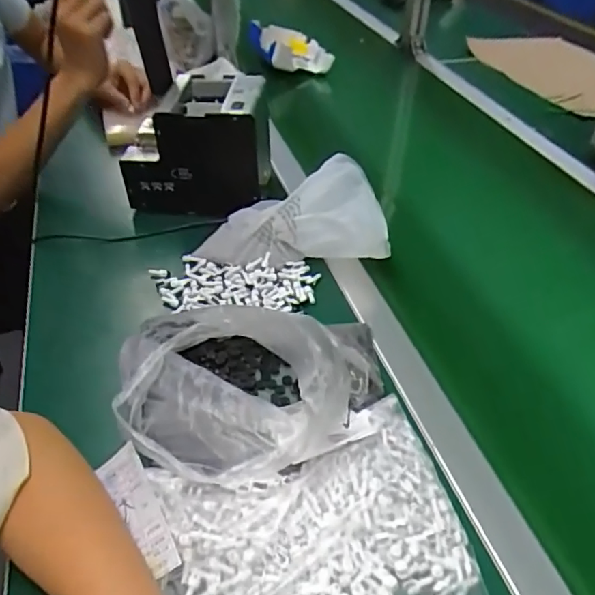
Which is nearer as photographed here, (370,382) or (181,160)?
(370,382)

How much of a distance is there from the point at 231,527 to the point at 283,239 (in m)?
0.352

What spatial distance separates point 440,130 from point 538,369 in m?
0.514

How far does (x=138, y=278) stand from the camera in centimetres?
65.2

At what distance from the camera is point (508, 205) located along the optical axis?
1.001 meters

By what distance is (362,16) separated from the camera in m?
1.515

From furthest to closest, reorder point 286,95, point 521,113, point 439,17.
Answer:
point 439,17 > point 286,95 > point 521,113

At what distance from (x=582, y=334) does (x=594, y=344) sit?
2.8 centimetres

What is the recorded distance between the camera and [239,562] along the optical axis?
0.392 metres

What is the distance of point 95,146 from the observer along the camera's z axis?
0.908 m

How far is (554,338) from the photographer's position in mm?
1060

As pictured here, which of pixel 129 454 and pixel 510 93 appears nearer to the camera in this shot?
pixel 129 454

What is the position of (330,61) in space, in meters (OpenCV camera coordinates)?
(0.067, -0.477, 1.104)

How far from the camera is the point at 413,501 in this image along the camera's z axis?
0.417m

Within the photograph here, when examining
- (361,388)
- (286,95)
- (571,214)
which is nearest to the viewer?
(361,388)

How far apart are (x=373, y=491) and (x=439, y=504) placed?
0.053m

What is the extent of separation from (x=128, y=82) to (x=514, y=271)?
0.785 meters

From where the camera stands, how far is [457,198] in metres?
1.069

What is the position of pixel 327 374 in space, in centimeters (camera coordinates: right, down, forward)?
(2.3, 5.9, 42.1)

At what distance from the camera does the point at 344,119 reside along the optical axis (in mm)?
1193

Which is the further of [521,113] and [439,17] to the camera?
[439,17]

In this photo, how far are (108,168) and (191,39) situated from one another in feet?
1.390

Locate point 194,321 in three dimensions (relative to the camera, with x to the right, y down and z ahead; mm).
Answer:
(-101, 24, 534)
